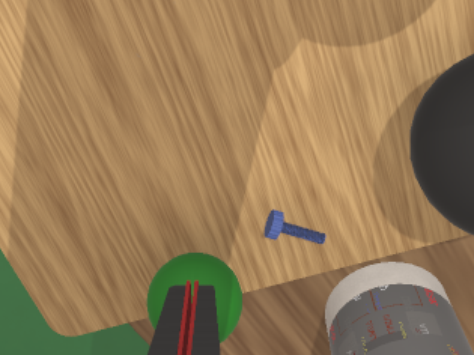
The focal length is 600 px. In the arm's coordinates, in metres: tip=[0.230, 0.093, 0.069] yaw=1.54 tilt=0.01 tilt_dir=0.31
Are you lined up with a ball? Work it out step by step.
Ball: at (205, 274)
Where the gripper would land: (217, 71)
Gap right in the image ≈ -0.006 m
Gap up in the image ≈ -0.075 m
Image right, in the arm's axes = (cos(yaw), sin(yaw)) = (cos(1.54), sin(1.54)) = (0.031, 1.000)
Image up, in the arm's axes = (-sin(yaw), cos(yaw)) = (-1.000, 0.031)
Move = gap right × image right + gap up × image up = -0.006 × (0.031, 1.000) + (-0.075) × (-1.000, 0.031) = (0.075, -0.008) m
New position = tip + move = (0.230, 0.093) + (0.075, -0.008) = (0.305, 0.085) m
Length of the move = √(0.075² + (-0.008)²) = 0.075 m
Lined up (within 0.02 m)? 0.075 ≥ 0.02, so no
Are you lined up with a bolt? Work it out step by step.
Bolt: at (289, 229)
Where the gripper would land: (217, 71)
Gap right in the image ≈ 0.028 m
Gap up in the image ≈ -0.067 m
Image right, in the arm's axes = (cos(yaw), sin(yaw)) = (cos(1.54), sin(1.54)) = (0.031, 1.000)
Image up, in the arm's axes = (-sin(yaw), cos(yaw)) = (-1.000, 0.031)
Move = gap right × image right + gap up × image up = 0.028 × (0.031, 1.000) + (-0.067) × (-1.000, 0.031) = (0.068, 0.026) m
New position = tip + move = (0.230, 0.093) + (0.068, 0.026) = (0.298, 0.119) m
Length of the move = √(0.068² + 0.026²) = 0.073 m
Lined up (within 0.02 m)? 0.073 ≥ 0.02, so no
